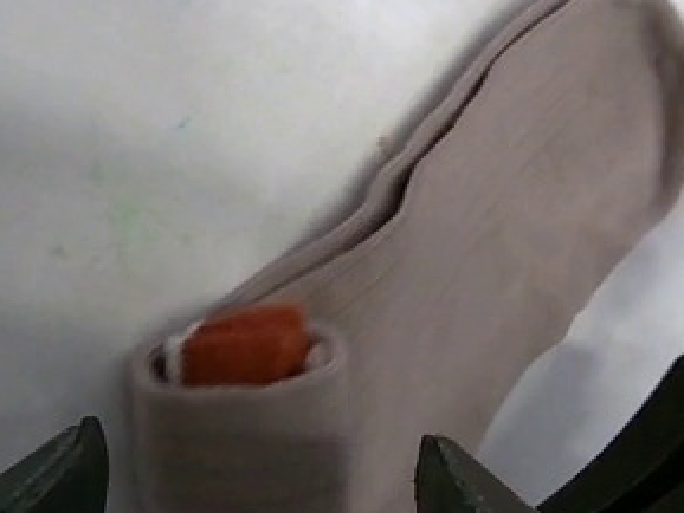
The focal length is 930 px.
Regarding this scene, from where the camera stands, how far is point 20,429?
0.152 metres

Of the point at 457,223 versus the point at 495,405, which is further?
the point at 495,405

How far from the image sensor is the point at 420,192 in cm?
20.5

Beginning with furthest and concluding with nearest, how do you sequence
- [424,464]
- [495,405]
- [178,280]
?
[495,405] > [178,280] > [424,464]

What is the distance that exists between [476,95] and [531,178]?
0.105 ft

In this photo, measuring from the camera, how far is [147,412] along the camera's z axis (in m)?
0.154

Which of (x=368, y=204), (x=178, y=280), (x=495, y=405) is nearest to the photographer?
(x=178, y=280)

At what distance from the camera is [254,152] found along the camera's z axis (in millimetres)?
177

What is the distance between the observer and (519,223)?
0.235m

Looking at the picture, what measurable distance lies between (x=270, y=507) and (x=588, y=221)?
135 mm

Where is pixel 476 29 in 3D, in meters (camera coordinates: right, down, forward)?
(0.030, -0.050, 0.214)

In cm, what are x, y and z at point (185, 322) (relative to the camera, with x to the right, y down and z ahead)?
(-2.9, 1.3, 17.2)

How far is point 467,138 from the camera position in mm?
215

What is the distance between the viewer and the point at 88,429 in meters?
0.140

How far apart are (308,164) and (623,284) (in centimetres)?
13.3

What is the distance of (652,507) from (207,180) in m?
0.109

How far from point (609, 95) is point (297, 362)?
0.431ft

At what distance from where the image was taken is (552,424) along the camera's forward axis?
26.8cm

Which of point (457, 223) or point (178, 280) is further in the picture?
point (457, 223)

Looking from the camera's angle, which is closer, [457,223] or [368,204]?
[368,204]

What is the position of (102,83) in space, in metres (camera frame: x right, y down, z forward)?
(-0.039, -0.028, 0.153)

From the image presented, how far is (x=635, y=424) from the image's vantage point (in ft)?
0.690

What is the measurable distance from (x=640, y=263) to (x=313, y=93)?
143 millimetres
